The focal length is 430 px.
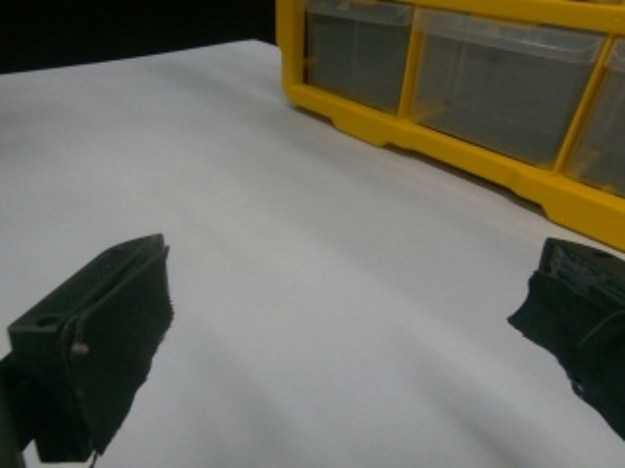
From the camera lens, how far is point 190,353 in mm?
179

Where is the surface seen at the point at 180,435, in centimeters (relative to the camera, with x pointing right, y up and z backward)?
(-4.7, -7.2, -14.9)

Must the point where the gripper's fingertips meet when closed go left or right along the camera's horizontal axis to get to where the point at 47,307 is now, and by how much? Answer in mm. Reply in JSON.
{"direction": "left", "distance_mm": 50}

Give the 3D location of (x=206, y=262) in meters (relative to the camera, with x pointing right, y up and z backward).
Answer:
(-0.057, -0.015, -0.227)

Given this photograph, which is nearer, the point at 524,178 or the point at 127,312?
the point at 127,312

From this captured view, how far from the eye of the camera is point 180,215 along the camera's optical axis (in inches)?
10.38

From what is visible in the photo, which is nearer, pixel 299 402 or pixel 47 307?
pixel 47 307

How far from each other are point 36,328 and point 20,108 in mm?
441

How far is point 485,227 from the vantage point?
0.865 ft

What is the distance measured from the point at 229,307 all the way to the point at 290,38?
0.280 meters

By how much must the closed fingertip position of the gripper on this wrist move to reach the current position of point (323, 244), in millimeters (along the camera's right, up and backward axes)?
(-1, 2, -131)

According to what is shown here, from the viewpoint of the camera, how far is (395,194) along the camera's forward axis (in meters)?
0.293

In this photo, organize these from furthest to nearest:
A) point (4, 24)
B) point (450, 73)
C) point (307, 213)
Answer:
1. point (4, 24)
2. point (450, 73)
3. point (307, 213)

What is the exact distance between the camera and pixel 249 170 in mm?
314

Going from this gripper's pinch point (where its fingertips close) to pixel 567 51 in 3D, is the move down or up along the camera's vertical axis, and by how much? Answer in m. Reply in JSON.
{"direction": "up", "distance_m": 0.108}

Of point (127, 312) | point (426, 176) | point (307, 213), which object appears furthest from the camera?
point (426, 176)

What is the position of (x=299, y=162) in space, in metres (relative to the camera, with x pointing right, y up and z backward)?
(-0.010, 0.055, -0.327)

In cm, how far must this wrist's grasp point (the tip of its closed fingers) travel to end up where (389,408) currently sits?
7.9

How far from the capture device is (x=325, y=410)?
0.160 meters

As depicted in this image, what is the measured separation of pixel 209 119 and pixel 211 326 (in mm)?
255

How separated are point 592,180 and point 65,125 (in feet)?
1.349

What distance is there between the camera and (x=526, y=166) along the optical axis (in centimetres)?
27.7

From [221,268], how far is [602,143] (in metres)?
0.225

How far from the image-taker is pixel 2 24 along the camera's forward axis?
0.488 metres

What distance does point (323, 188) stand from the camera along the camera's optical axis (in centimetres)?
29.6

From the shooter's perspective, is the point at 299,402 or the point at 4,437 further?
the point at 299,402

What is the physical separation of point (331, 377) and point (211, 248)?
104 mm
